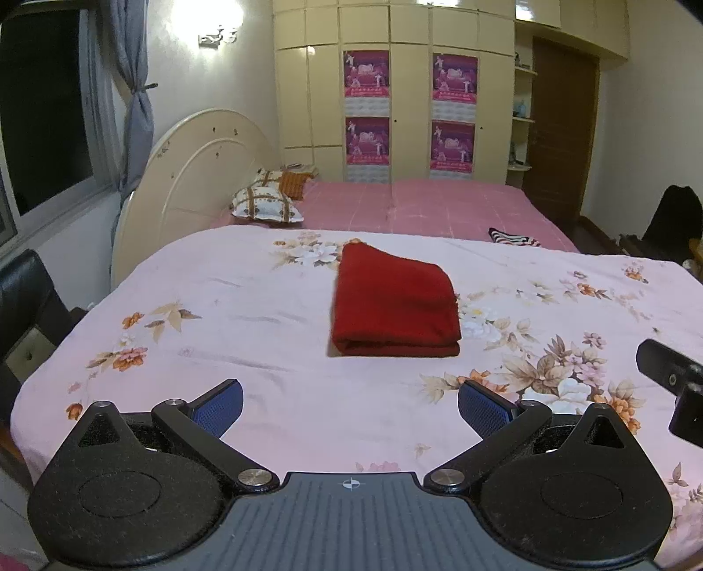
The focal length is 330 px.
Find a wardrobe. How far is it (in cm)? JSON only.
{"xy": [396, 88], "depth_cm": 230.2}
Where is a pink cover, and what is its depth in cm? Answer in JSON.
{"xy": [418, 207], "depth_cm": 171.0}
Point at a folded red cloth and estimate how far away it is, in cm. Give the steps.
Pixel: (393, 305)
Opposite edges: (333, 298), (457, 300)
Apparent size = sqrt((457 - 333)^2 + (300 - 298)^2) = 124 px
Real size: about 22.7 cm
Depth = focal length * real size / apparent size = 330 * 22.7 / 124 = 60.4 cm
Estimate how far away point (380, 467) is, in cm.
37.7
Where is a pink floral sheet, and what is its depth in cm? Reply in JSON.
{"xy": [220, 308], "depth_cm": 64.4}
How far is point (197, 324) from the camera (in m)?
0.600
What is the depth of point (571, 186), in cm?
292.9
